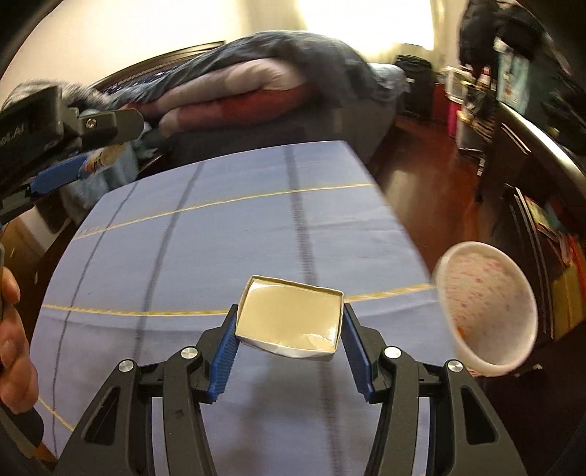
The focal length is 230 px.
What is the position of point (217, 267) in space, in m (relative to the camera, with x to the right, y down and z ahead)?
(-0.072, 0.016, 0.217)

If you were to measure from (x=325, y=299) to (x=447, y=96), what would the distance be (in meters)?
2.77

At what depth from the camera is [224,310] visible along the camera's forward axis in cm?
18.4

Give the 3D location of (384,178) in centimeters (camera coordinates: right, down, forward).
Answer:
(55.7, -42.9, 118.3)

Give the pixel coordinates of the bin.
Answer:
(487, 311)

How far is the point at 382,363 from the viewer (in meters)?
0.07

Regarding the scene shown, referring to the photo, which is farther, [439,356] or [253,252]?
[253,252]

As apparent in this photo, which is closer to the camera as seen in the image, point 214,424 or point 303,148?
point 214,424

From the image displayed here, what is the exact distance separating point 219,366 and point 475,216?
1381 millimetres

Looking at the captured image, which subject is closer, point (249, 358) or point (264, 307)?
point (264, 307)

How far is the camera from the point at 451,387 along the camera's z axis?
0.05 meters

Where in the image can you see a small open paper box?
[289,317]

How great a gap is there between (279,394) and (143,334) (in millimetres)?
140

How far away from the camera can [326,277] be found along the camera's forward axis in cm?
19.5

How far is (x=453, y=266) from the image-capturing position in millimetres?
318

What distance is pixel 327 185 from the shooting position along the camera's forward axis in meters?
0.29

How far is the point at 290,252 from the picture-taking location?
0.22 meters

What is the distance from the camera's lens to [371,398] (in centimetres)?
5.9
